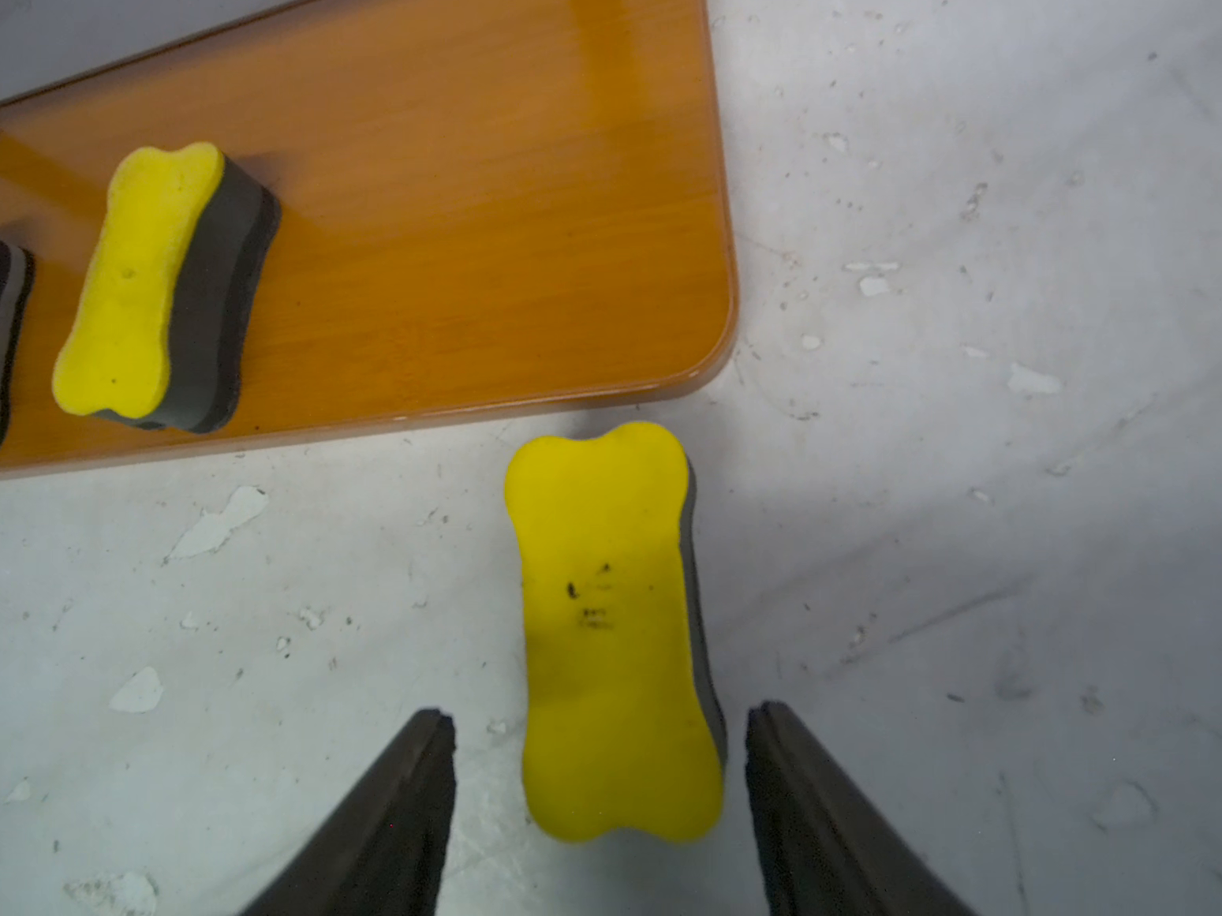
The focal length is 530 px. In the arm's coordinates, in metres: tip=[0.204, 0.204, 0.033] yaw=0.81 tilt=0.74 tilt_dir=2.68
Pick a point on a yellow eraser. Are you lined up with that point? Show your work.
Yellow eraser: at (608, 626)
Going straight down, the gripper lands at: (602, 731)
Gap right in the picture ≈ 0.000 m
Gap up in the picture ≈ 0.017 m
Picture right, in the arm's axes = (cos(yaw), sin(yaw)) = (cos(0.81), sin(0.81)) = (0.689, 0.724)
Picture up, in the arm's axes = (-sin(yaw), cos(yaw)) = (-0.724, 0.689)
Move = gap right · picture right + gap up · picture up = 0.000 · (0.689, 0.724) + 0.017 · (-0.724, 0.689) = (-0.012, 0.012) m
Goal = tip + move = (0.204, 0.204) + (-0.012, 0.012) = (0.192, 0.216) m
Distance to move = √((-0.012)² + 0.012²) = 0.017 m
Lined up (within 0.02 m)? 0.017 < 0.02, so yes
